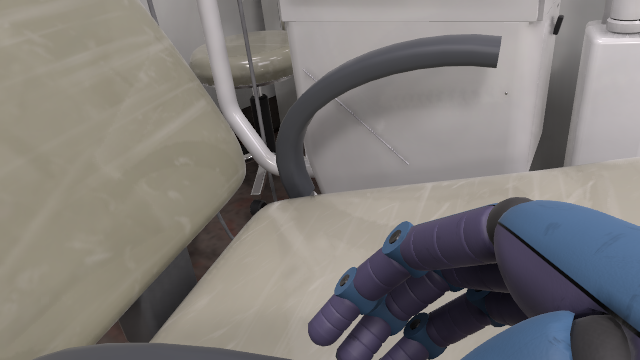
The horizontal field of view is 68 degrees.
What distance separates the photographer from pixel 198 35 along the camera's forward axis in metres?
1.566

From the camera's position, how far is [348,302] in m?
0.194

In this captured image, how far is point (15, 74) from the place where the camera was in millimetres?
479

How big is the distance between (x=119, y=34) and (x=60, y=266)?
0.990 ft

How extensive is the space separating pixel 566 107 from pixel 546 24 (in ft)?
1.501

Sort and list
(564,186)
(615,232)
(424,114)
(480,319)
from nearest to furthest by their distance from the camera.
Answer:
(615,232)
(480,319)
(564,186)
(424,114)

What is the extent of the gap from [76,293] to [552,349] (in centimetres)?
48.8

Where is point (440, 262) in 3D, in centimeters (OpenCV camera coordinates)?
(4.0, 2.7, 15.8)

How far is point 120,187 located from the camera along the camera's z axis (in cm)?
54.3

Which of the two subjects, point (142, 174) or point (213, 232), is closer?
point (142, 174)

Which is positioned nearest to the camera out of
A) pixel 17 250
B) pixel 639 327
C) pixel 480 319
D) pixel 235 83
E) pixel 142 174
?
pixel 639 327

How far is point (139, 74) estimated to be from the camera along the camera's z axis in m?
0.612

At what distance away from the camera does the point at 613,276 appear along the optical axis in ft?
0.269

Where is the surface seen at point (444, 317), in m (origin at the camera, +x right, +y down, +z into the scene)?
(0.051, 0.056, 0.194)

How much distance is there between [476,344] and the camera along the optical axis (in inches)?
14.37

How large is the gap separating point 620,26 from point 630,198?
416mm

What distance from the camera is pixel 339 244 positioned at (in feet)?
1.801

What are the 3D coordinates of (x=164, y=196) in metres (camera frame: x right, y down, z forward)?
(-0.192, 0.020, 0.592)

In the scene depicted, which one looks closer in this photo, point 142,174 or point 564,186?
point 564,186

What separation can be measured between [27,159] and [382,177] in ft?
1.873

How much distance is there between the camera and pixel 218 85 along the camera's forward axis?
942 millimetres

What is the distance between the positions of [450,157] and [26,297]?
24.06 inches

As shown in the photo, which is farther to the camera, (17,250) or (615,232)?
(17,250)
